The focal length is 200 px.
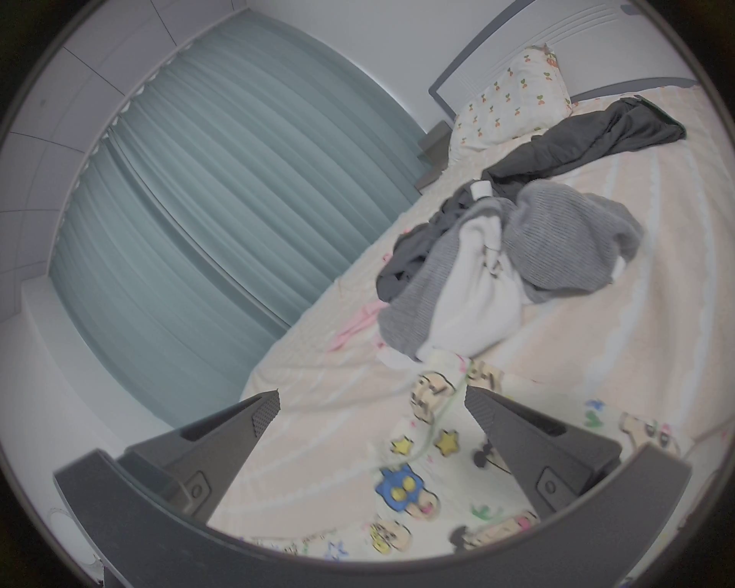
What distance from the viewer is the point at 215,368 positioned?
47.29 inches

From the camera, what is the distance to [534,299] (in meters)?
0.161

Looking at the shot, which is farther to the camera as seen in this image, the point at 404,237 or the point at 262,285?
the point at 262,285

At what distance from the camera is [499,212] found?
0.165 m

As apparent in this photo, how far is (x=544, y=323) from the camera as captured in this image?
14.1cm

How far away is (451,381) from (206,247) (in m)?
1.436

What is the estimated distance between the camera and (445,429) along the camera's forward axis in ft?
0.480

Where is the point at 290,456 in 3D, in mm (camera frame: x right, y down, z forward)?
(-129, 273, 263)

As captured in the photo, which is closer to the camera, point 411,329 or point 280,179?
point 411,329

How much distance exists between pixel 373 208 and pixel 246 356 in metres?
1.357

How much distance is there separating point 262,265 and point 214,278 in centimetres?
33.5

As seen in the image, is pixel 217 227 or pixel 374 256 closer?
pixel 374 256

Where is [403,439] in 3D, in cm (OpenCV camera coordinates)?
(3.6, 14.3, 16.7)

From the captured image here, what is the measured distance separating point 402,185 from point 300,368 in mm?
1332

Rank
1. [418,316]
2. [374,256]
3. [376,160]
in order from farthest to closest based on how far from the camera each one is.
[376,160]
[374,256]
[418,316]

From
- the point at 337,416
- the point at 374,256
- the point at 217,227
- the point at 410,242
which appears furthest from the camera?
the point at 217,227

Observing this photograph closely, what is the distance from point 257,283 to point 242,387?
840 millimetres

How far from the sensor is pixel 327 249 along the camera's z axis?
1.231 m

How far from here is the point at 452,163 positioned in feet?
2.757

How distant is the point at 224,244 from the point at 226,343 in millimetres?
672

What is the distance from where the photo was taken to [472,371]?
0.543ft

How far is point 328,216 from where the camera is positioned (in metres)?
1.189

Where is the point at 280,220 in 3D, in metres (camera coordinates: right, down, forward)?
(-0.535, -0.453, 1.118)
